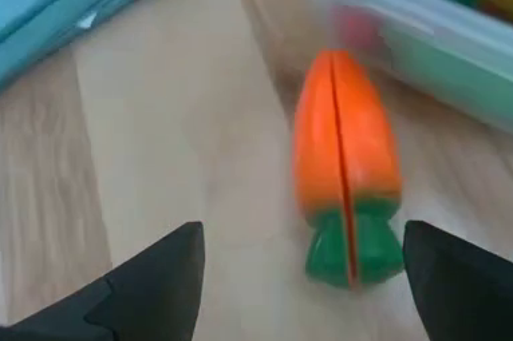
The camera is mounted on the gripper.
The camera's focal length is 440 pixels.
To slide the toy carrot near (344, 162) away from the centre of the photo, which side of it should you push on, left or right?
left

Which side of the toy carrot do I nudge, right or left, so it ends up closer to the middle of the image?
right

